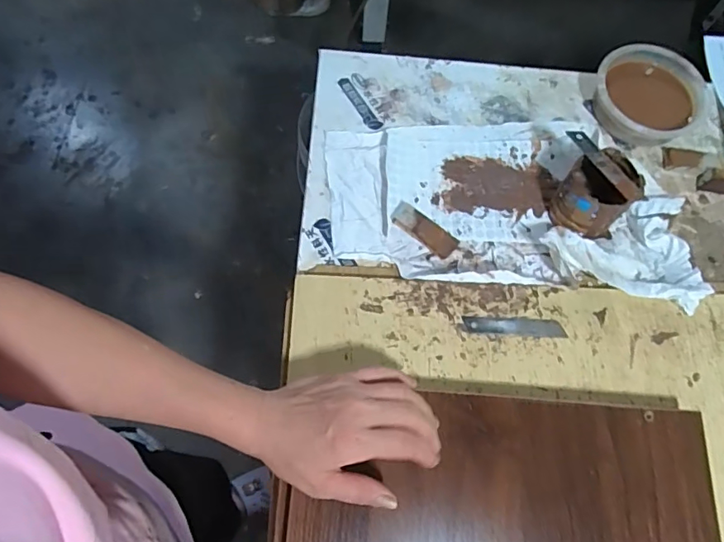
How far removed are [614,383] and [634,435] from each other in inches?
2.37

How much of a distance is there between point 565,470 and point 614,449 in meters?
0.046

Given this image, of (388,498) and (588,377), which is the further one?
(588,377)

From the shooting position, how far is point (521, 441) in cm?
42.6

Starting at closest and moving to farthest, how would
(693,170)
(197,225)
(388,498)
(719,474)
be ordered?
(388,498) → (719,474) → (693,170) → (197,225)

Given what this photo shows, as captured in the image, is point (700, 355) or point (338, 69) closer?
point (700, 355)

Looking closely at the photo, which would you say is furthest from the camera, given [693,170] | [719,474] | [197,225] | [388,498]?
[197,225]

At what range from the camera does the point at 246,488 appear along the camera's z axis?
116.8 centimetres

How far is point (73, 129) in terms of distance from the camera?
153.5cm

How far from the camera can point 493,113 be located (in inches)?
23.55

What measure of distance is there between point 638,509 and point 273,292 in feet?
3.549

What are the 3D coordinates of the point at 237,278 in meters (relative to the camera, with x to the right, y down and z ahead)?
(-0.348, 0.022, 1.400)

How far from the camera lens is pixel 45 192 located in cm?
150.3

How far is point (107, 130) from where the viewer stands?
156.3 cm

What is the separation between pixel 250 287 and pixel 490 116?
3.088 ft

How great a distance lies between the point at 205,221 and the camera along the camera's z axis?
4.737ft

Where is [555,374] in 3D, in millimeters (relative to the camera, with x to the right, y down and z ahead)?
(186, 99, 480)

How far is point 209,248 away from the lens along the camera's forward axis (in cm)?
143.0

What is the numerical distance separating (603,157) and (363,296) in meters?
0.274

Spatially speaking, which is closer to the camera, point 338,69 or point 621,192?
point 621,192

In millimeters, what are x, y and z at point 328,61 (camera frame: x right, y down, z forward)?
(-40, -253, 605)

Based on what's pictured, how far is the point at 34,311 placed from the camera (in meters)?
0.337

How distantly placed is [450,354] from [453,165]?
0.219 meters
